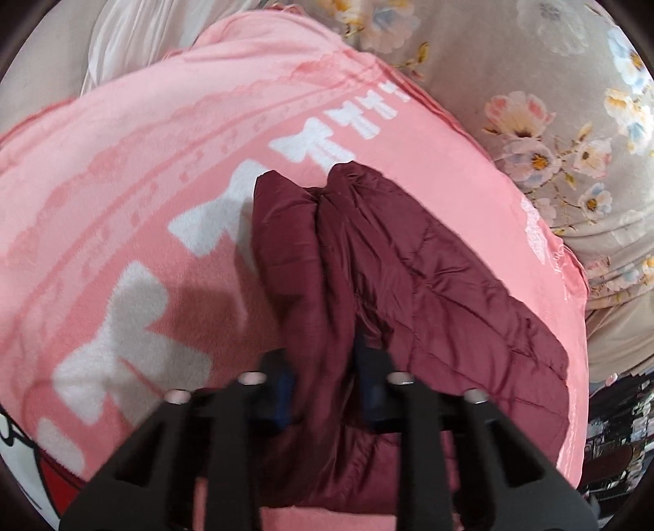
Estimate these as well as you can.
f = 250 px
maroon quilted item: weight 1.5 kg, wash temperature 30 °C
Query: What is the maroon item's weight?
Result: 1.5 kg
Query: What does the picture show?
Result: A black gripper is at a maroon quilted garment lying on pink fabric with white bows, with floral fabric behind it.
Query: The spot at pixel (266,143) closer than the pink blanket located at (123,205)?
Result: no
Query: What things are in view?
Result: Maroon quilted garment, pink fabric, floral fabric, white fabric, black gripper
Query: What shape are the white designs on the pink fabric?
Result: Bows
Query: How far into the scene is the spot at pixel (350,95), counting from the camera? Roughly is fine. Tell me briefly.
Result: I'd estimate 43 cm.
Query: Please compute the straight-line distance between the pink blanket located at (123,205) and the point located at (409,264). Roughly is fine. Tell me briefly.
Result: Somewhere around 24 cm.
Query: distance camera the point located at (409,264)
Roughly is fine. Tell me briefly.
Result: About 19 cm.
